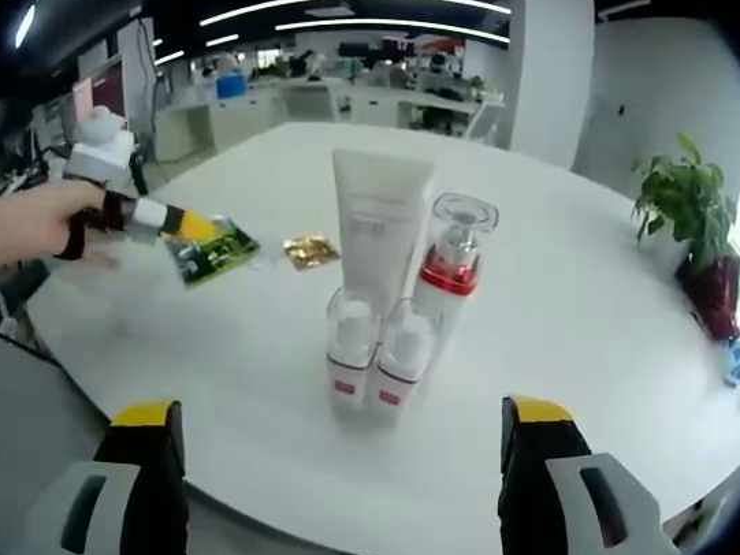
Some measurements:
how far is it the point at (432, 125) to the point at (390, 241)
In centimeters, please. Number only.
331
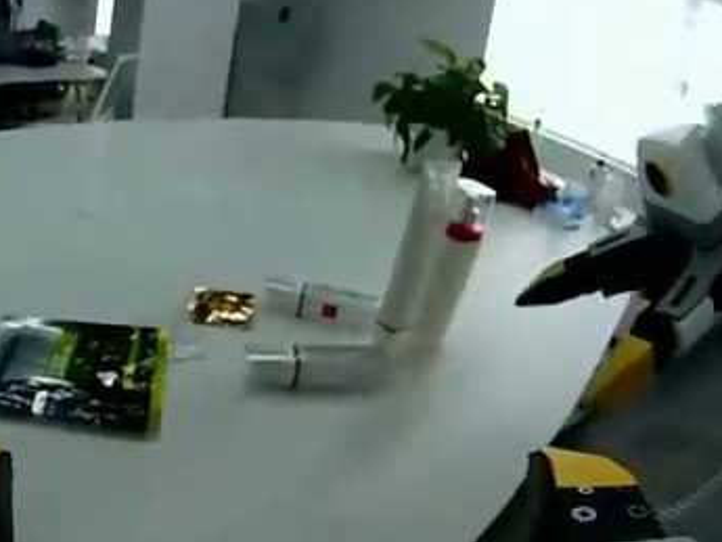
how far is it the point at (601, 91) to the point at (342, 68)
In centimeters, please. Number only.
185
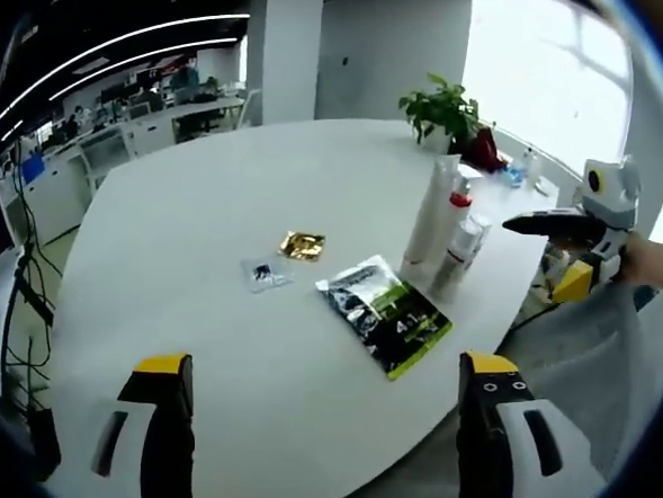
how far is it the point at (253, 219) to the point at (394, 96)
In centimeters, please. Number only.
278
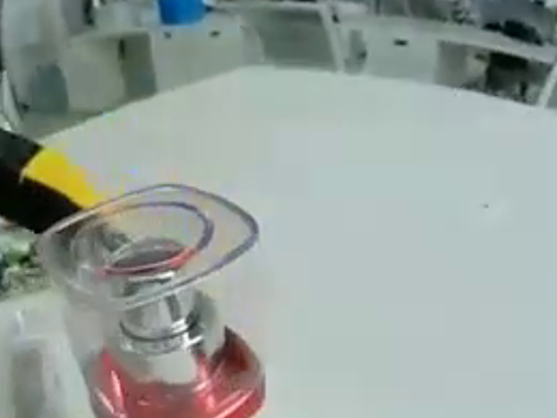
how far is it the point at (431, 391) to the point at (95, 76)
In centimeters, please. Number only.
391
